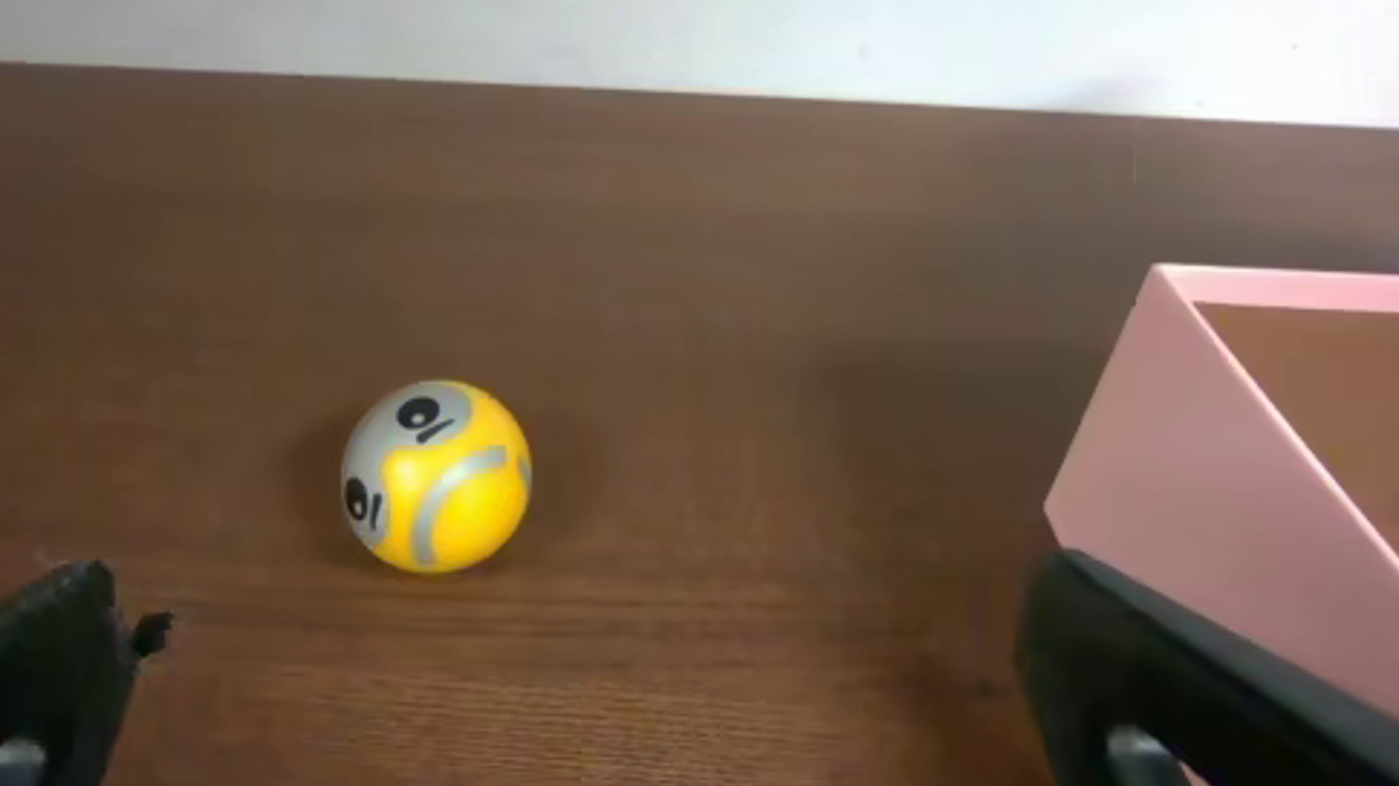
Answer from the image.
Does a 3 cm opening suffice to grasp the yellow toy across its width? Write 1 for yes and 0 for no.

0

